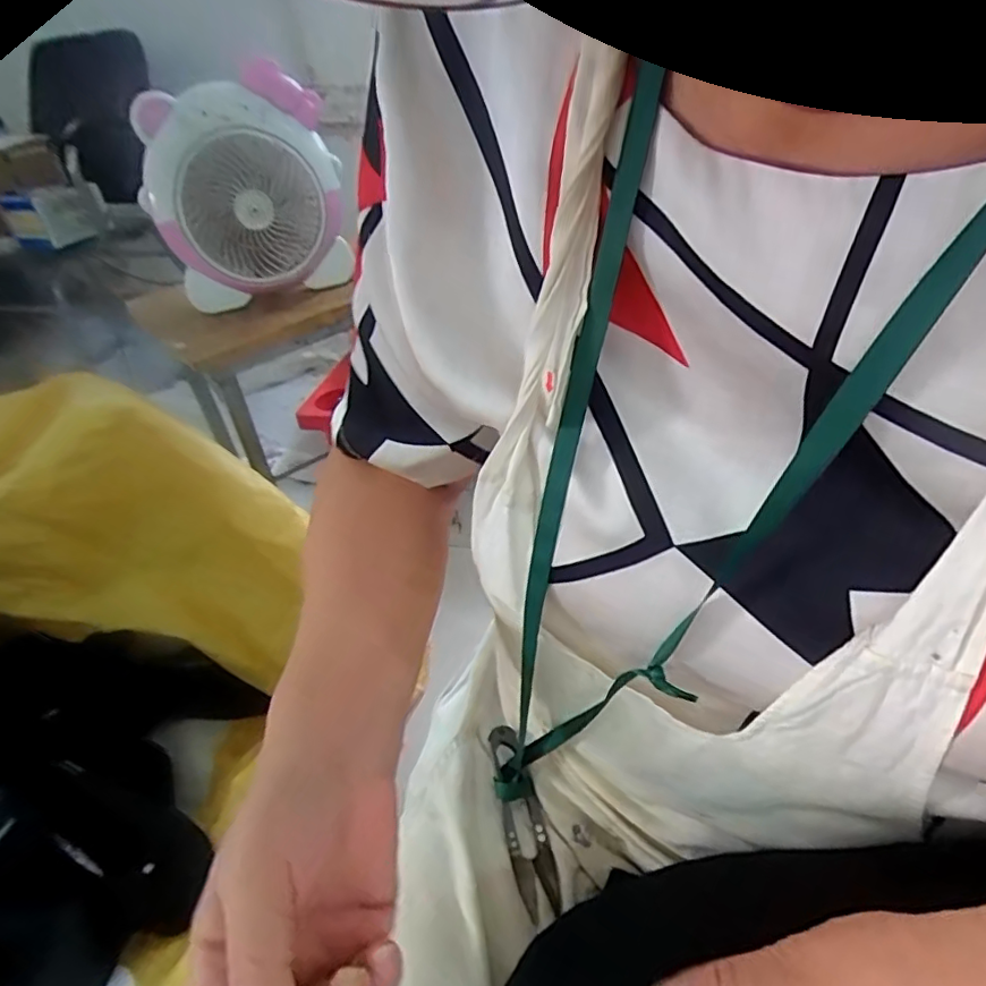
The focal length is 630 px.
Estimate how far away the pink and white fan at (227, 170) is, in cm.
88.4
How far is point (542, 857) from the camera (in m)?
0.370
